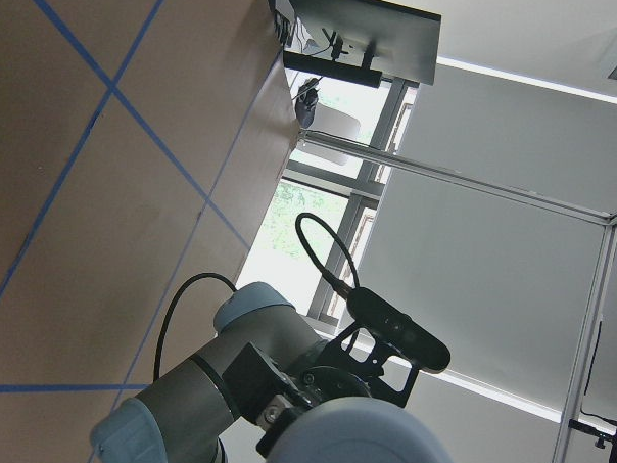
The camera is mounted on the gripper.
Hey, which is nearer the camera, the surface at [171, 60] or the surface at [238, 251]? The surface at [171, 60]
Estimate depth: the surface at [356, 21]. Approximately 98.4 cm
Guess how far the surface at [256, 127] is from the lens. Approximately 111.3 cm
Determine whether the surface at [485, 250] is positioned farther from the camera than the surface at [256, 94]. Write 1 for yes and 0 for no. 1
So how far away from us is the surface at [527, 315] in this picture? Approximately 231.6 cm
How far is the surface at [256, 127] away from the surface at [238, 251]? Approximately 34.5 cm
How far is it from the surface at [527, 315] over to the surface at [256, 94]? Approximately 187.2 cm
